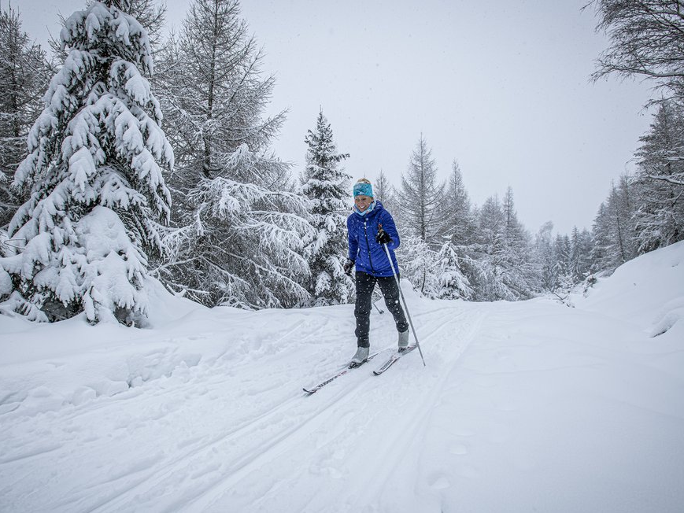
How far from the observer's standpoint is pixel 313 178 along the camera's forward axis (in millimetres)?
11790

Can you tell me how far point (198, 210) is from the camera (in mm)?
7487

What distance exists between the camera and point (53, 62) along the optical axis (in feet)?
27.9

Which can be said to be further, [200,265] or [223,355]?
[200,265]

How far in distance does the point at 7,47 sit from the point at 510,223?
1158 inches

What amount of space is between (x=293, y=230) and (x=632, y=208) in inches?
1092

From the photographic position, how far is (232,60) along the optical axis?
29.1ft

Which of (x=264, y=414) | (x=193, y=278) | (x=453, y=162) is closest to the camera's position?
(x=264, y=414)

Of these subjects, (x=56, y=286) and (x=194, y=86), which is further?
(x=194, y=86)

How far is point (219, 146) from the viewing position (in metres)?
9.01

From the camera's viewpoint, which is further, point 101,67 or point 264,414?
point 101,67

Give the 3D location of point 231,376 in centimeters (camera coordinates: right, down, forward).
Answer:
(-129, 142, 341)

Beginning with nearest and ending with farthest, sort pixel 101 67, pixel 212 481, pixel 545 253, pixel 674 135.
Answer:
1. pixel 212 481
2. pixel 101 67
3. pixel 674 135
4. pixel 545 253

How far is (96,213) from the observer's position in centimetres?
443

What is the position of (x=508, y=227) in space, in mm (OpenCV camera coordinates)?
(14456, -2501, 23282)

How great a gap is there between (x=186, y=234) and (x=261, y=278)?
261 centimetres

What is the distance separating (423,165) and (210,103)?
13.4 metres

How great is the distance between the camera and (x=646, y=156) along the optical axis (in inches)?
533

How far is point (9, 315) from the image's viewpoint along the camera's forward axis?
3.82 meters

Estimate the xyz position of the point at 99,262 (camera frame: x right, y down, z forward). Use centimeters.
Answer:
(-338, 8, 415)

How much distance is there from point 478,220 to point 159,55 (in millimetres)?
23726

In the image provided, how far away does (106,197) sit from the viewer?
178 inches

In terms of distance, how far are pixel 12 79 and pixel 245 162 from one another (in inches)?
343
